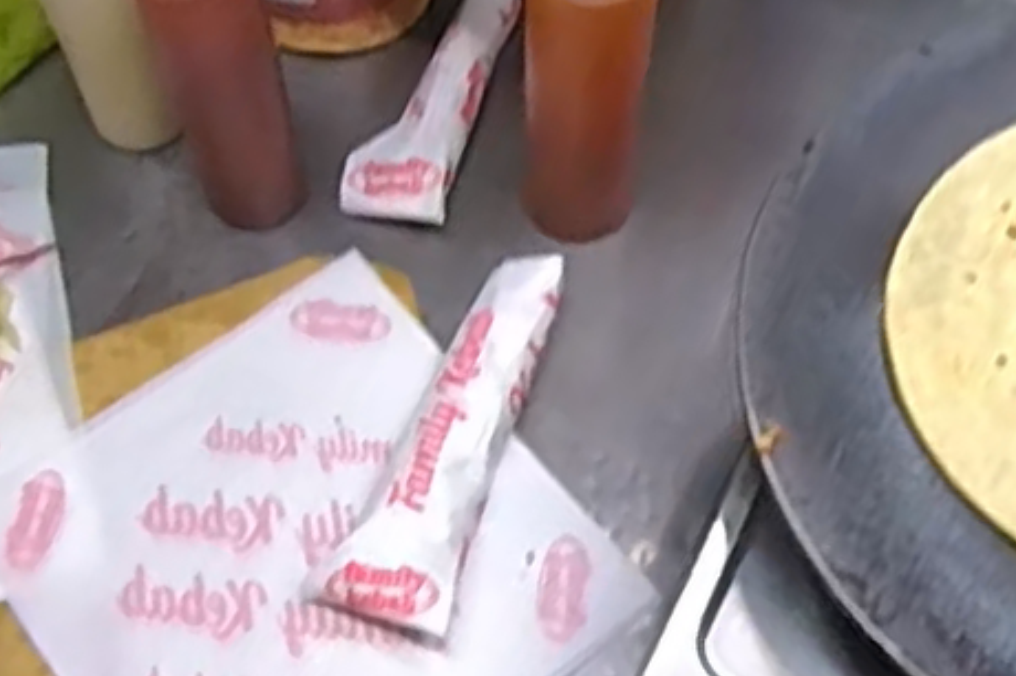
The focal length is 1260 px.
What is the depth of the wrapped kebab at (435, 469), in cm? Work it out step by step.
Opposite edges: (508, 258), (380, 624)
Real size ≈ 19.1 cm
Apparent size = √((508 − 380)² + (624 − 258)²) = 388 px
Depth = focal length × real size ÷ apparent size = 1260 × 19.1 ÷ 388 = 62.0 cm
